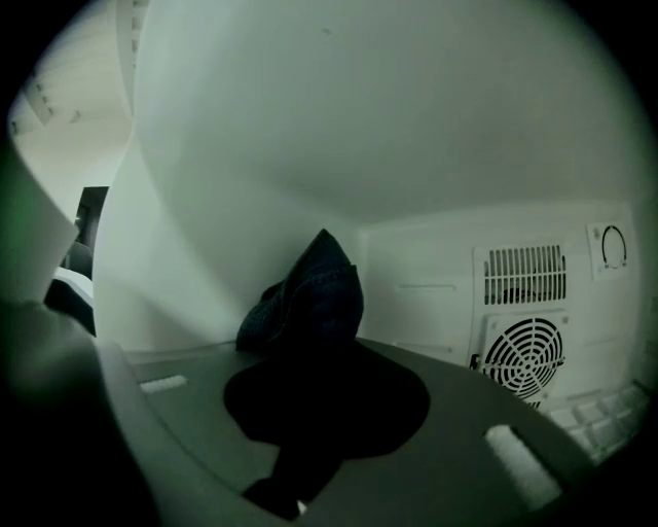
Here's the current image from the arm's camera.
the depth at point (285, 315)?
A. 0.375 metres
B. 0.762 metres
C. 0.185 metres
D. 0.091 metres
D
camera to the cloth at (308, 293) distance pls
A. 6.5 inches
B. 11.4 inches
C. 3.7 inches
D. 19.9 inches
C
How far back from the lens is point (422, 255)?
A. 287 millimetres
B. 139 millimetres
B
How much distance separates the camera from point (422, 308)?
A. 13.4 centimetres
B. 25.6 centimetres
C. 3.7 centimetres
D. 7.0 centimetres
A
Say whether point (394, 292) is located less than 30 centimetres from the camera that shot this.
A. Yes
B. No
A
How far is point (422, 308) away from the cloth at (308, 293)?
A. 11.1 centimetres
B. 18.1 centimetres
A
